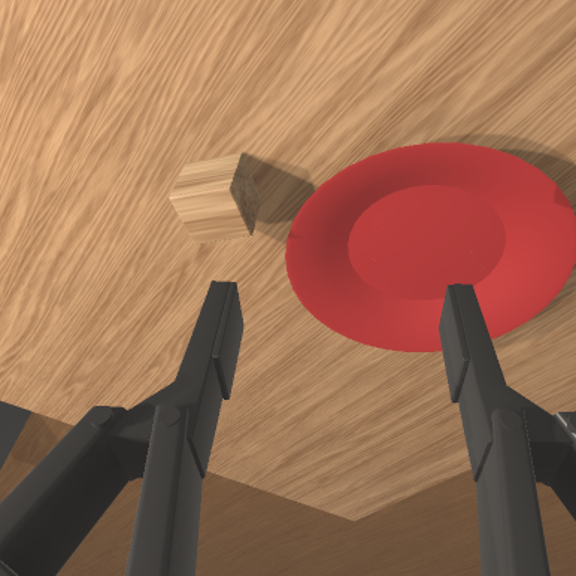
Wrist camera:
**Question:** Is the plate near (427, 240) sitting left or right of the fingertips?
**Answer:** right

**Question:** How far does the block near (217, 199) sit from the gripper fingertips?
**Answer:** 13.2 centimeters

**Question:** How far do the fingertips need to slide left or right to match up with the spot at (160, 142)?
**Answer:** 10.2 centimeters left

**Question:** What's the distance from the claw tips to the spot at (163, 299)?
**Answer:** 25.1 centimeters

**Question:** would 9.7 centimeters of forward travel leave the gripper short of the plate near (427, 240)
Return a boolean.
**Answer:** true

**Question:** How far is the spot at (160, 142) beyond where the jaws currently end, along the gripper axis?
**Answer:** 14.2 centimeters

